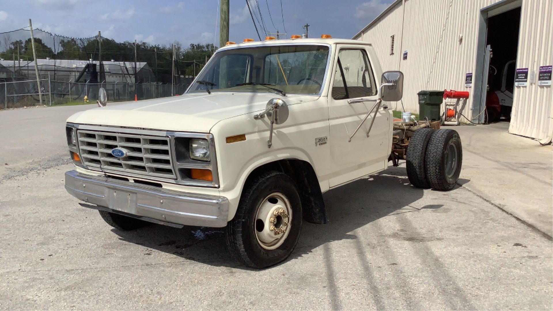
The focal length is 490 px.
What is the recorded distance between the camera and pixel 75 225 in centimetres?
548

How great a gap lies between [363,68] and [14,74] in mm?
28926

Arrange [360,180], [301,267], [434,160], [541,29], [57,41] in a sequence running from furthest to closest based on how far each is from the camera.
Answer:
[57,41] > [541,29] > [360,180] > [434,160] > [301,267]

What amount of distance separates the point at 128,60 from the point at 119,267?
1562 inches

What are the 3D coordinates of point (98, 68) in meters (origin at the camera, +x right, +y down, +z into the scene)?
(-14.17, -6.91, 38.88)

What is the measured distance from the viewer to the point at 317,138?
15.2ft

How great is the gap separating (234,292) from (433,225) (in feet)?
8.81

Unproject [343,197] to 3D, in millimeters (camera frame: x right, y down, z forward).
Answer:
(926, 582, 6789)

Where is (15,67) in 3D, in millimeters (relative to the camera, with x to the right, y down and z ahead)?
(-15825, -5310, 29594)

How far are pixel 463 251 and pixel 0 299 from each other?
3.95 m

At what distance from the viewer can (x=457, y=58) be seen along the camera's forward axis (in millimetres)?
16359

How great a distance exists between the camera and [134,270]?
4227mm

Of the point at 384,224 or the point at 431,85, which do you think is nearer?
the point at 384,224

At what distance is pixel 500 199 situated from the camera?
6.51 meters

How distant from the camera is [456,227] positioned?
5359 mm

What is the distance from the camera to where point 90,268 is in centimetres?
426

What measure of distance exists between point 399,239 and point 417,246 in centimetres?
24

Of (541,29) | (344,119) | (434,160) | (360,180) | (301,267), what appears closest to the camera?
(301,267)

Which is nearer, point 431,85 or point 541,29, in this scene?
point 541,29

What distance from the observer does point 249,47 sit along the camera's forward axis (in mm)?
5582

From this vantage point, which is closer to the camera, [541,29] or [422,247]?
[422,247]

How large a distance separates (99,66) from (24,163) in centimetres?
3027

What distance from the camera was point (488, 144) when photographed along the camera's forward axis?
11.4m
